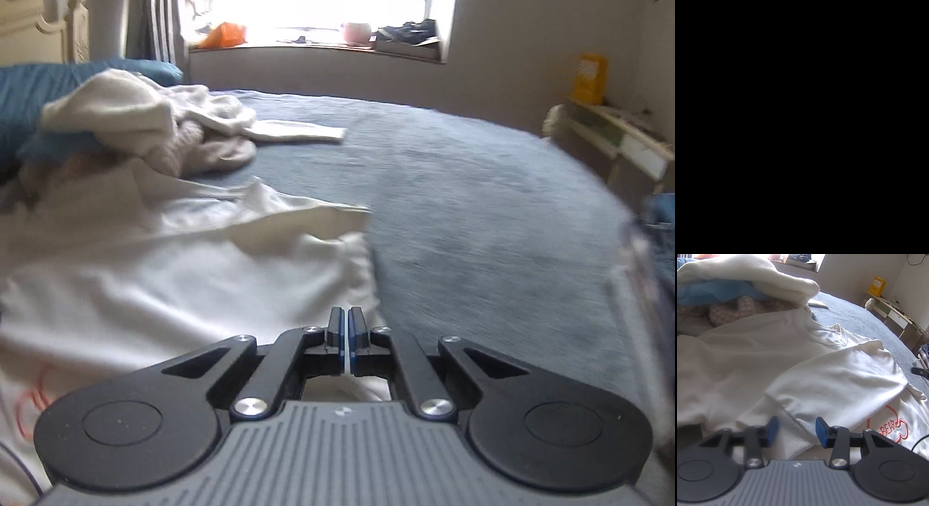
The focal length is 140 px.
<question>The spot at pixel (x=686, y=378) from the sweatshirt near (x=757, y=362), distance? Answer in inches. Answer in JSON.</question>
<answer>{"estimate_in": 4.3}</answer>
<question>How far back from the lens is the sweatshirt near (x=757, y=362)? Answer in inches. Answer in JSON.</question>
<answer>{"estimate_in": 8.1}</answer>
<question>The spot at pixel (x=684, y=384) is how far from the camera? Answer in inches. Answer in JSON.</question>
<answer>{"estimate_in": 5.6}</answer>
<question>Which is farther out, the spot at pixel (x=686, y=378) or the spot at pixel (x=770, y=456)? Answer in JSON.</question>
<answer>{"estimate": "spot at pixel (x=686, y=378)"}</answer>
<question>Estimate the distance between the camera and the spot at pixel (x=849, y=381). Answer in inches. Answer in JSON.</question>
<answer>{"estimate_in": 10.2}</answer>
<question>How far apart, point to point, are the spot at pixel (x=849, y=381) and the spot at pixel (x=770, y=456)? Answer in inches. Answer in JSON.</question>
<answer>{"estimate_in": 7.6}</answer>
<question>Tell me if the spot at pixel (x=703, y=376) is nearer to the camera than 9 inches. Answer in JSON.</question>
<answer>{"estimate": true}</answer>
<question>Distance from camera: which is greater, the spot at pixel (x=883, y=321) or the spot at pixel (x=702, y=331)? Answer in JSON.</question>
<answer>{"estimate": "spot at pixel (x=883, y=321)"}</answer>
